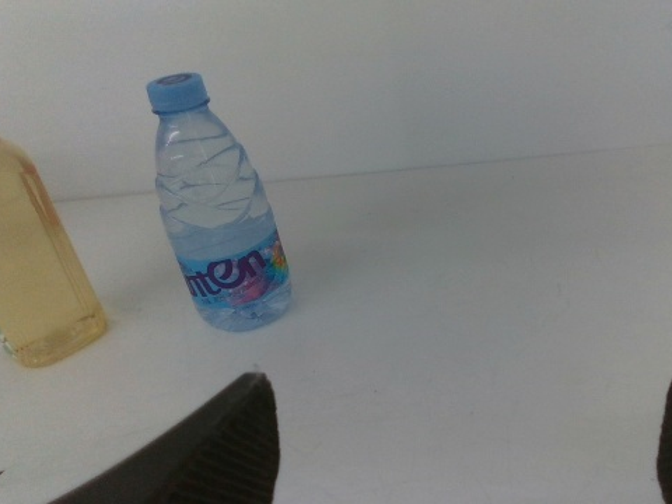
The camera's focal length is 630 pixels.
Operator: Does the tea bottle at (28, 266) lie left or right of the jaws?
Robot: I'd say left.
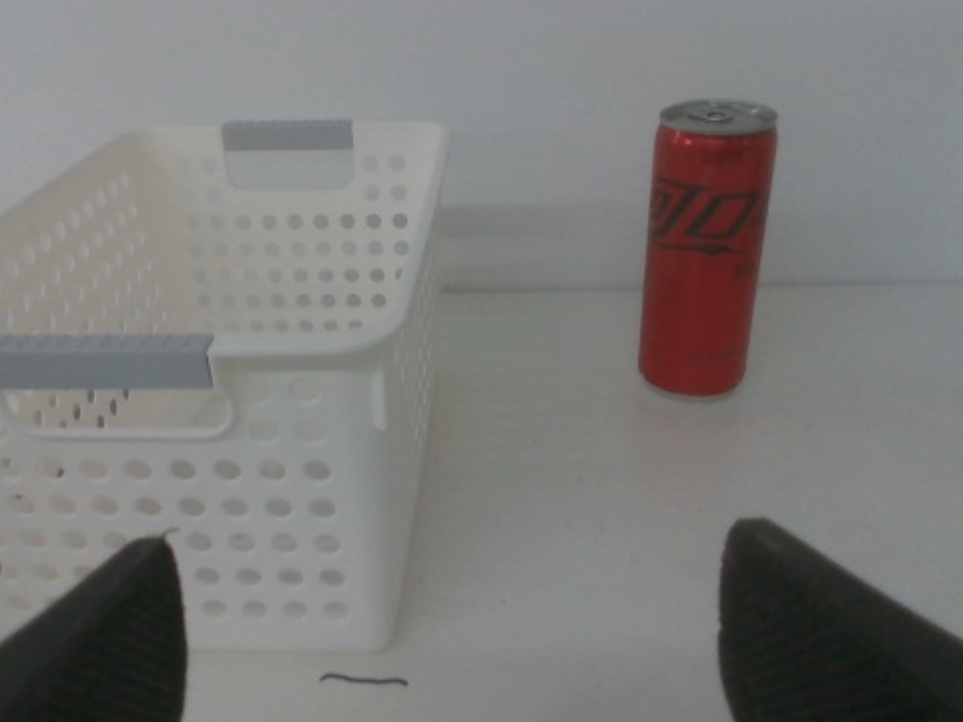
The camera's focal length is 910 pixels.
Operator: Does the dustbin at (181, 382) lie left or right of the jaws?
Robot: I'd say left.
